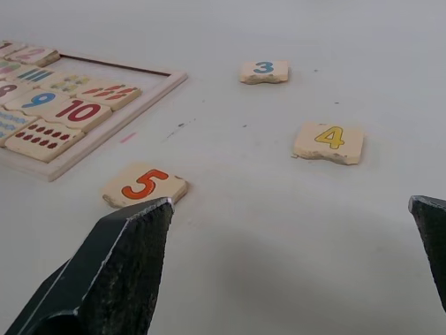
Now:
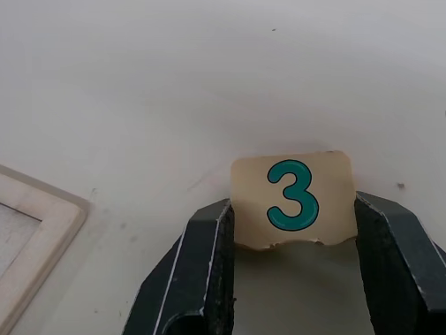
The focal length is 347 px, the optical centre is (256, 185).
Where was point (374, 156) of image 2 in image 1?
[301, 59]
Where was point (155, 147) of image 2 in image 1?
[211, 61]
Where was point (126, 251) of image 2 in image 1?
[200, 81]
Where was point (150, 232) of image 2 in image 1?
[210, 77]
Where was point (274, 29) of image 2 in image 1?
[263, 34]
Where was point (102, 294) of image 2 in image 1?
[191, 90]
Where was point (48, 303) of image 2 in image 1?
[170, 91]
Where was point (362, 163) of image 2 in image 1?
[296, 60]
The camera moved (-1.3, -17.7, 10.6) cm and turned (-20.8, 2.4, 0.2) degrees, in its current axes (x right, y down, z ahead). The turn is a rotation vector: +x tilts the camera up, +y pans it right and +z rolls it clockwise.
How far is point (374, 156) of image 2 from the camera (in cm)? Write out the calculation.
Match in image 1: (301, 59)
Lens distortion: small
Corrected for the turn = (301, 59) rotated by (20.8, -2.4, -0.2) degrees = (294, -113)
Parallax in y = -113 − 156 = -269 px
Pixels from centre = -113 − 185 = -298 px
Depth = (focal length × move down − pixels from centre × move ahead) / parallax = (347 × (-17.7) − (-298) × 10.6) / (-269) = (-6141.9 − (-3158.8)) / (-269) = -2983.1 / (-269) = 11.1 cm
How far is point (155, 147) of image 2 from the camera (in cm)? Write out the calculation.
Match in image 1: (211, 61)
Lens distortion: small
Corrected for the turn = (211, 61) rotated by (20.8, -2.4, -0.2) degrees = (183, -113)
Parallax in y = -113 − 147 = -260 px
Pixels from centre = -113 − 185 = -298 px
Depth = (focal length × move down − pixels from centre × move ahead) / parallax = (347 × (-17.7) − (-298) × 10.6) / (-260) = (-6141.9 − (-3158.8)) / (-260) = -2983.1 / (-260) = 11.5 cm
